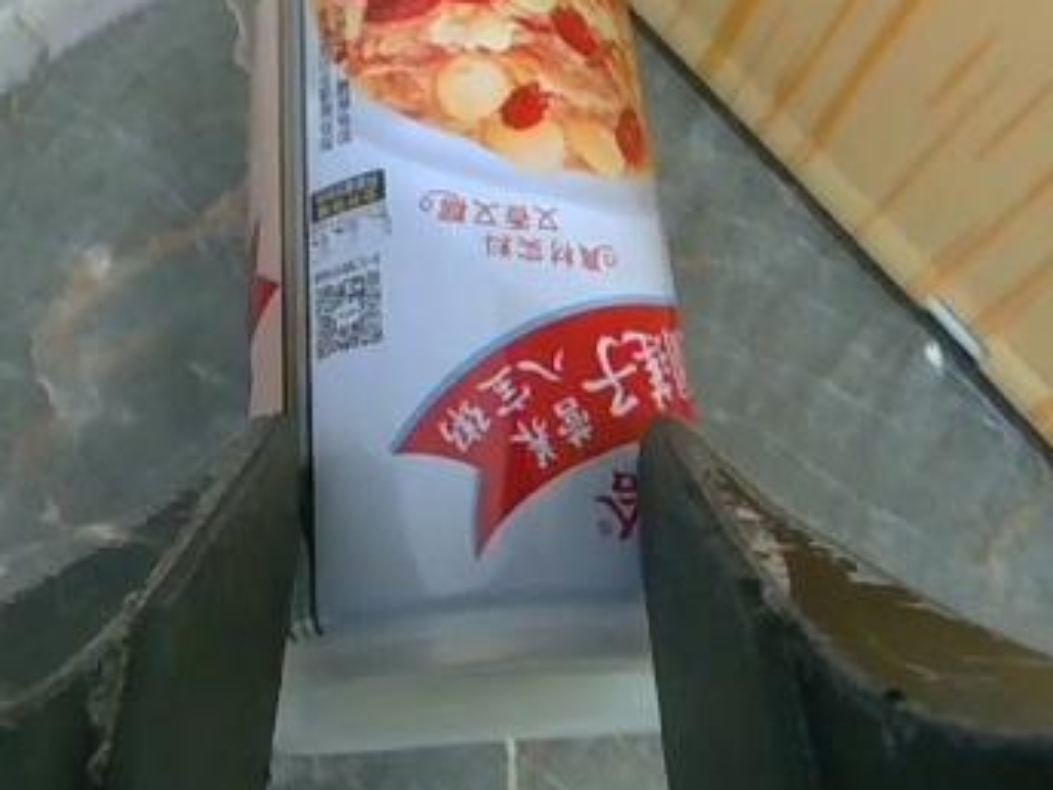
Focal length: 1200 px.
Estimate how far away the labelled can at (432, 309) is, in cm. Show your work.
Actual span: about 5.4 cm
Opposite edges: (256, 321), (671, 294)
Span in pixels = sqrt((671 - 256)^2 + (321 - 294)^2) = 416 px
Distance from the camera = focal length * actual span / span in pixels = 1200 * 5.4 / 416 = 15.6 cm
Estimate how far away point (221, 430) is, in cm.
20.8
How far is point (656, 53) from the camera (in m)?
0.26
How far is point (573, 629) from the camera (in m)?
0.13
